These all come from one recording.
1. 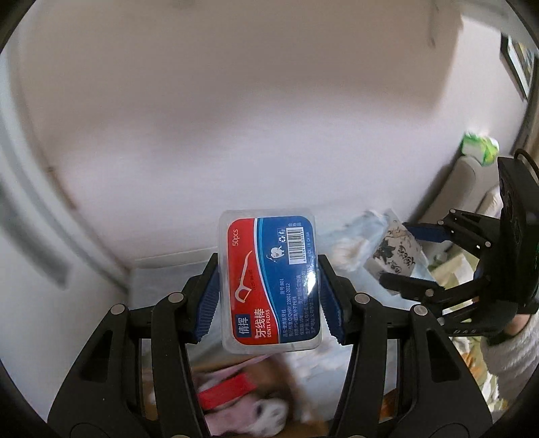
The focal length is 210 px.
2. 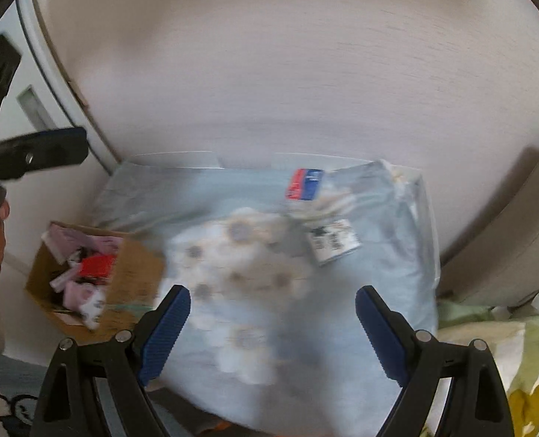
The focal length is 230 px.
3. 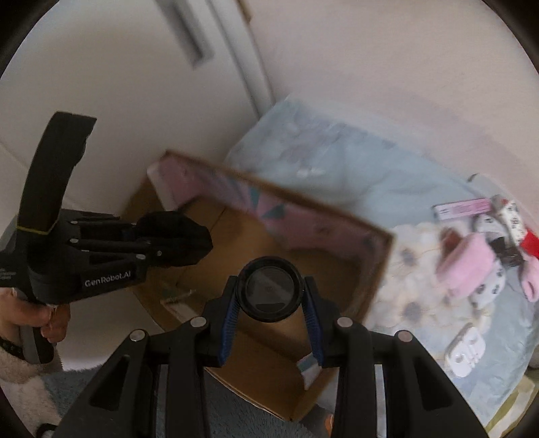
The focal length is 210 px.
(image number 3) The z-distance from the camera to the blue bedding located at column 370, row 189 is 256 millimeters.
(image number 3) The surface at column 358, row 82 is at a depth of 232 millimeters.
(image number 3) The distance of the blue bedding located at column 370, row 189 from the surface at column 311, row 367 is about 232 millimeters.
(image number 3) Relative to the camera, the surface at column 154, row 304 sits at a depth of 176 millimeters.
